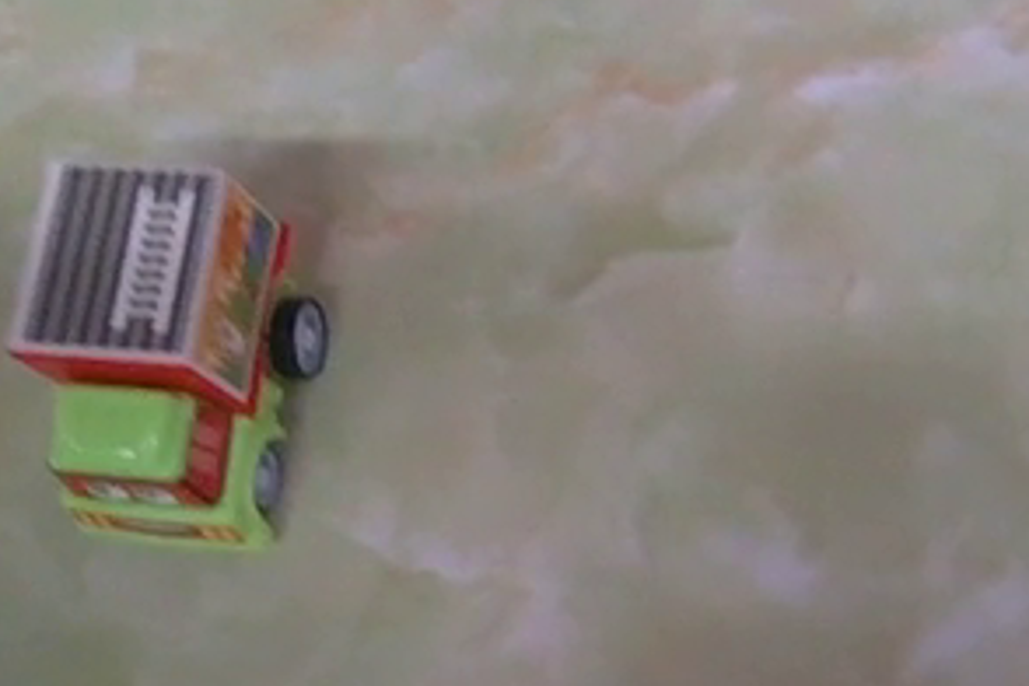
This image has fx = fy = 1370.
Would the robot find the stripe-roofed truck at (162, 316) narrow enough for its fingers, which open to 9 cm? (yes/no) Yes.
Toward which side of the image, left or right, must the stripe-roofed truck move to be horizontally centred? right
